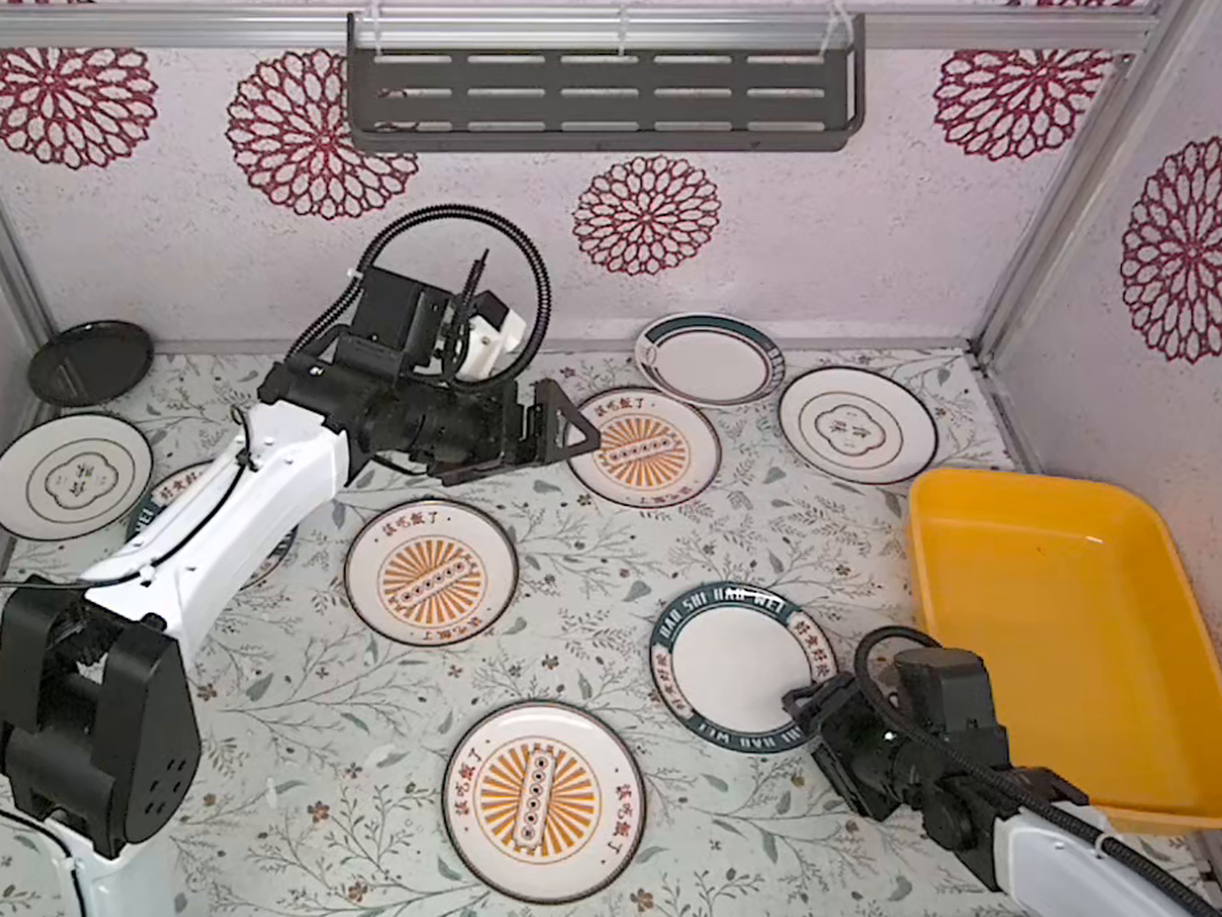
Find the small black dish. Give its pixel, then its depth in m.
(94, 363), 1.216 m
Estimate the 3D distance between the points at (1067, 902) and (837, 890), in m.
0.296
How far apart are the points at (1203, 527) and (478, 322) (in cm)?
71.9
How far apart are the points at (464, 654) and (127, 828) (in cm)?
51.0
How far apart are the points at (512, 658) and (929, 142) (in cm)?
71.7
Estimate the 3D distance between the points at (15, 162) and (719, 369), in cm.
83.9
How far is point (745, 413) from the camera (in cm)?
118.4
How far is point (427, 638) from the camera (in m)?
0.975
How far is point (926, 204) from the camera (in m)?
1.145
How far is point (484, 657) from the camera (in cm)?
97.6
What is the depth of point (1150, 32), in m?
0.956
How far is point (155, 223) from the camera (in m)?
1.146
